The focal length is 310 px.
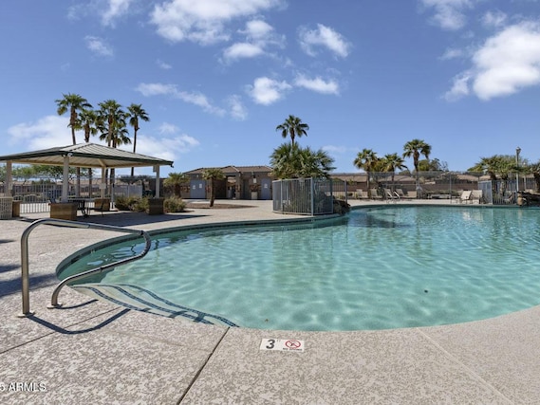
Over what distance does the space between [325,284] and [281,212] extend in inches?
433

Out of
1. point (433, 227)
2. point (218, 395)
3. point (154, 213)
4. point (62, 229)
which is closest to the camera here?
point (218, 395)

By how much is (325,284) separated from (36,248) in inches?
228

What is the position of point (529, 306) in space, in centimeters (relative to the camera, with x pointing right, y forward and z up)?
(356, 411, -143)

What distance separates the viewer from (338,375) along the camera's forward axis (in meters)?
2.01

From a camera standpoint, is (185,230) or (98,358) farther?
(185,230)

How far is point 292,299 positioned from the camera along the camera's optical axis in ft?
14.8

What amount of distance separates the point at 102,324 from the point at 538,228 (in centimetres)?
1455

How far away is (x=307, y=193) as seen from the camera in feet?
49.2

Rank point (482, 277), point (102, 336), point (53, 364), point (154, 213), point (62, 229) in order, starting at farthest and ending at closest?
1. point (154, 213)
2. point (62, 229)
3. point (482, 277)
4. point (102, 336)
5. point (53, 364)

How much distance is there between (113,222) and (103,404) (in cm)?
1110

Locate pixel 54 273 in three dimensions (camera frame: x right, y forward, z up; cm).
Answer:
(-311, 458, -103)

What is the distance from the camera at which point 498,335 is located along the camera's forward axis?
2484 millimetres

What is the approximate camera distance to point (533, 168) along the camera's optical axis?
24.7 m

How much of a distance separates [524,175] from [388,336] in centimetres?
2997

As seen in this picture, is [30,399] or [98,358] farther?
[98,358]

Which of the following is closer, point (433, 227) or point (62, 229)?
point (62, 229)

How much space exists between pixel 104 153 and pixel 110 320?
39.1ft

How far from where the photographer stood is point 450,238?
951 centimetres

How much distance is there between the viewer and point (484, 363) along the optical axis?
6.77 ft

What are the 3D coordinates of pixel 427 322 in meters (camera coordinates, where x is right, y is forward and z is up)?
(1.91, 3.67, -1.46)

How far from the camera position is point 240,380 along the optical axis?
1970mm

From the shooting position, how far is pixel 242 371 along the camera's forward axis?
2068 millimetres
